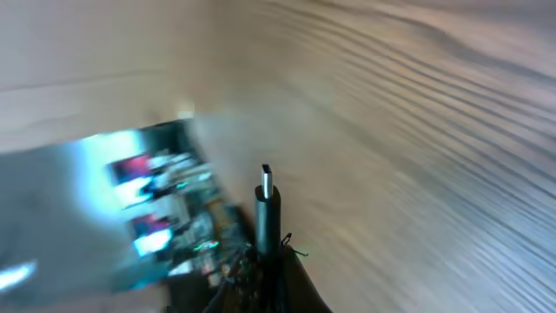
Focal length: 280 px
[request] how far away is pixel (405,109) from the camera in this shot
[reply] 141 millimetres.
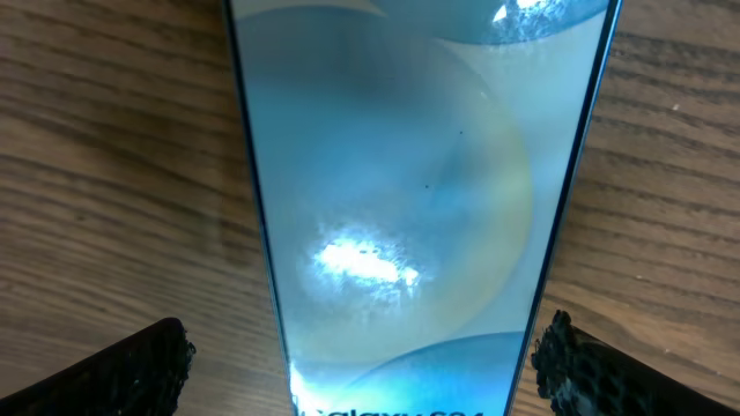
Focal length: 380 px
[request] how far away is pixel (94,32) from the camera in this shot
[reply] 82 millimetres.
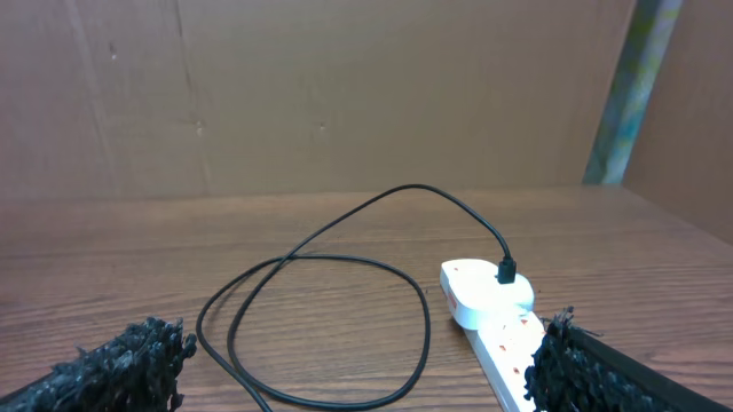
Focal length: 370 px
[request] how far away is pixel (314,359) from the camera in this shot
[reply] 317 millimetres.
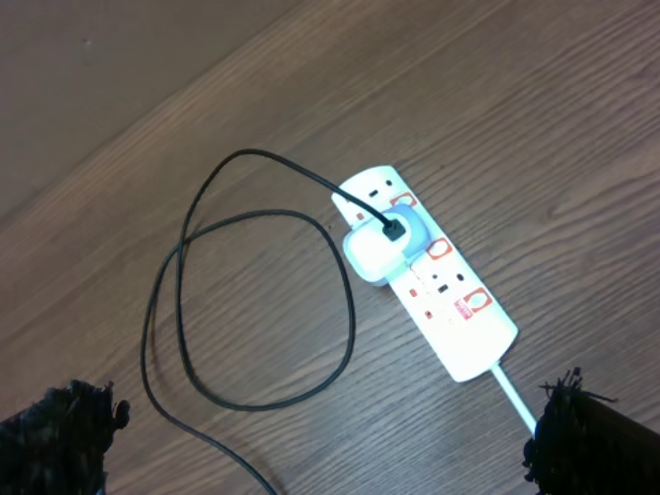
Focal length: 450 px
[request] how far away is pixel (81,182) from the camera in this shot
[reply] 567 millimetres.
